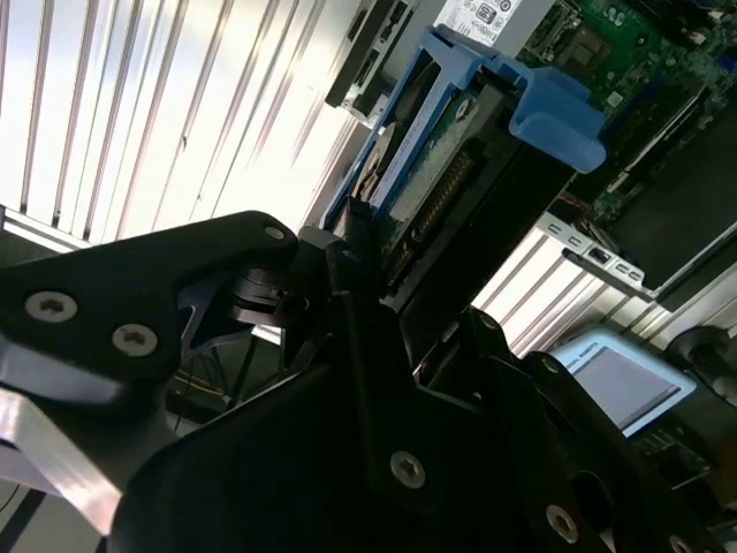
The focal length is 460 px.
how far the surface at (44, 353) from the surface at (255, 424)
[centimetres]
3.0 cm
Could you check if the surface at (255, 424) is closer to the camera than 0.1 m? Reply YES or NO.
YES
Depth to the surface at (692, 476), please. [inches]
78.8 in
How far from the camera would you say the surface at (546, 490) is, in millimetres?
73 mm
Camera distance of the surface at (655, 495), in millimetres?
87 mm
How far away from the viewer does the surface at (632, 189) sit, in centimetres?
51.4 cm
